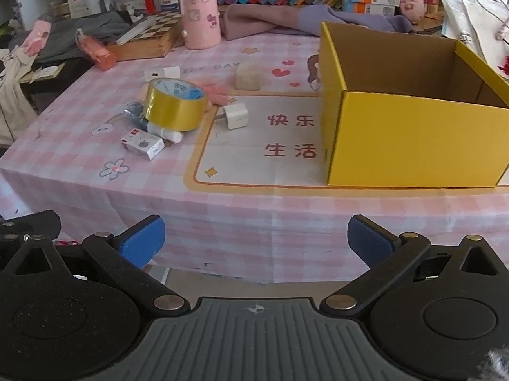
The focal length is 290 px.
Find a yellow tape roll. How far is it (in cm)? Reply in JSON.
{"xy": [176, 105], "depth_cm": 33.4}
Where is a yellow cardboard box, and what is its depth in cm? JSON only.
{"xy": [415, 112], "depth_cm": 22.7}
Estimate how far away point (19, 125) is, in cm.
64.0
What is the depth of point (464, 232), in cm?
26.8
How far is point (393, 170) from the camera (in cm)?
27.5
